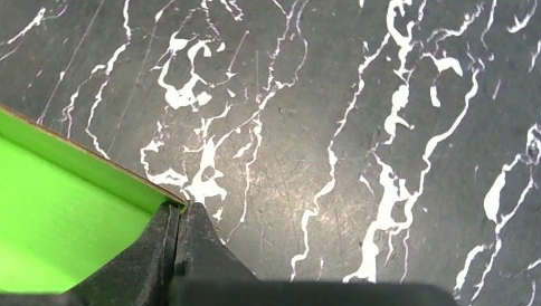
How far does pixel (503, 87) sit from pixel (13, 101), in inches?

~10.8 inches.

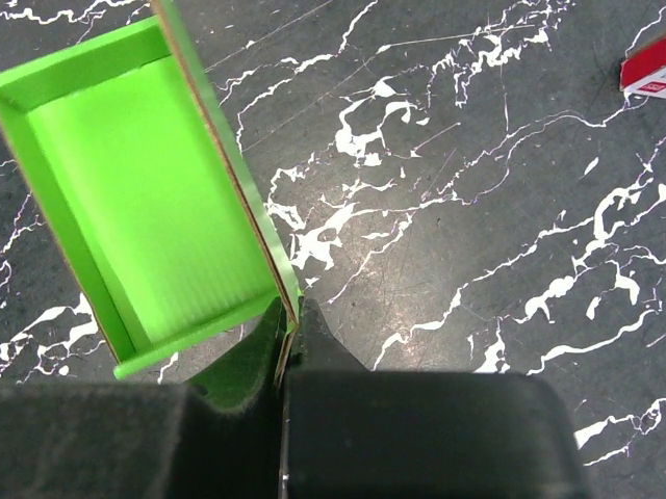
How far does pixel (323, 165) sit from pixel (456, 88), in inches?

~2.9 inches.

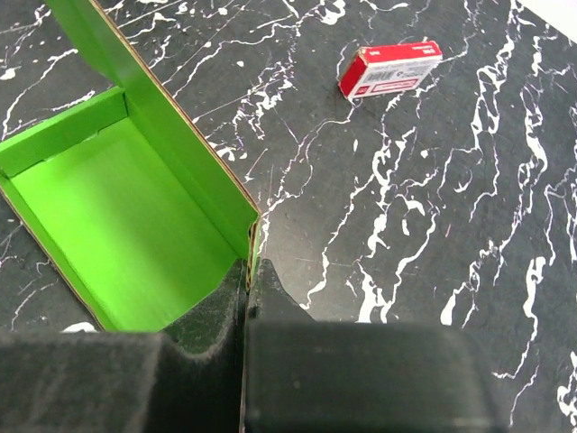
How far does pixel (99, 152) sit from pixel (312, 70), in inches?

~6.6 inches.

